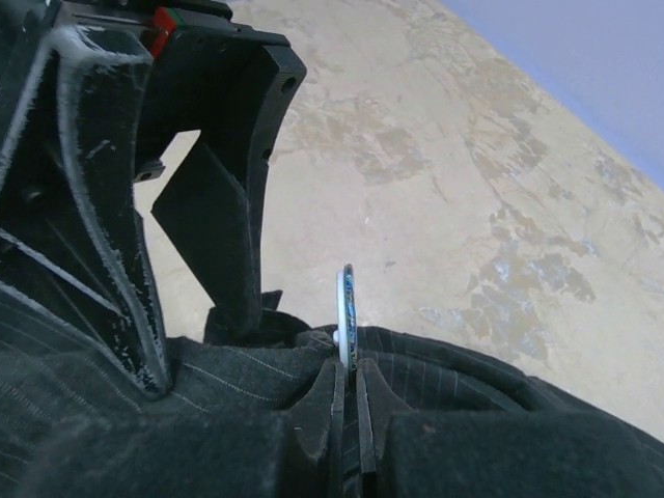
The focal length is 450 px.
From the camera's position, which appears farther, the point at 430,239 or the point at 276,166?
the point at 276,166

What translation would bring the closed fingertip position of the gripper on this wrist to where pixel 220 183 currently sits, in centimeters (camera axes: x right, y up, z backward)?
(-5.3, 6.5, -4.5)

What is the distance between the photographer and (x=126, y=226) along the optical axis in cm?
14.1

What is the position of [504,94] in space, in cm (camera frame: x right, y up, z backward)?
(22.3, 19.9, -56.8)

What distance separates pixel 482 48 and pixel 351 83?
0.211 metres

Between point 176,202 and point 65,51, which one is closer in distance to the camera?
point 65,51

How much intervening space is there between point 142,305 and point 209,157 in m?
0.069

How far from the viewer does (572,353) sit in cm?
37.8

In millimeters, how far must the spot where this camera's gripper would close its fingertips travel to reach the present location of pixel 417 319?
257

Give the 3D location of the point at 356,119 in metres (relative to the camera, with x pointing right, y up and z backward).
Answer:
(0.029, 0.151, -0.529)

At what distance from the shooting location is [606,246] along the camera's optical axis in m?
0.443

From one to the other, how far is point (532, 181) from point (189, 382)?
0.440m

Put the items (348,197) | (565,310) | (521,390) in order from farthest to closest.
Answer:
(348,197) > (565,310) > (521,390)

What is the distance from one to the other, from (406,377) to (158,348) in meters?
0.210

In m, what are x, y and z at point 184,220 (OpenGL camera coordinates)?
(-0.066, 0.013, -0.206)

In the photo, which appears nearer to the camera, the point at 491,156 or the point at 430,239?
the point at 430,239

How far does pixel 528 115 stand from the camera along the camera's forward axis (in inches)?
21.59

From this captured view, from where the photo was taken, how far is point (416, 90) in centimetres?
56.3

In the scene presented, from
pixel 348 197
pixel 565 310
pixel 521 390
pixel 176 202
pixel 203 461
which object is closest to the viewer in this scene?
pixel 203 461

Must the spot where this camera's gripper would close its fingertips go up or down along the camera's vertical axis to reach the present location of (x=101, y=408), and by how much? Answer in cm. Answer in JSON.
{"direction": "down", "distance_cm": 2.4}

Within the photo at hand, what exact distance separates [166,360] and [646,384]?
39.2cm

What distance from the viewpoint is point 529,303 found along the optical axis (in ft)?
1.324

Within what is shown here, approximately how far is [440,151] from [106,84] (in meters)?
0.437

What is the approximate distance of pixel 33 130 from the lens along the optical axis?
127 mm

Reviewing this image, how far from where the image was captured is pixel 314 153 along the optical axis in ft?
1.627

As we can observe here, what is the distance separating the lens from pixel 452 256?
0.429m

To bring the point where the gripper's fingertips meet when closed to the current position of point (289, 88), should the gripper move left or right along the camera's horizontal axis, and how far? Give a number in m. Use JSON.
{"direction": "left", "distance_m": 0.023}
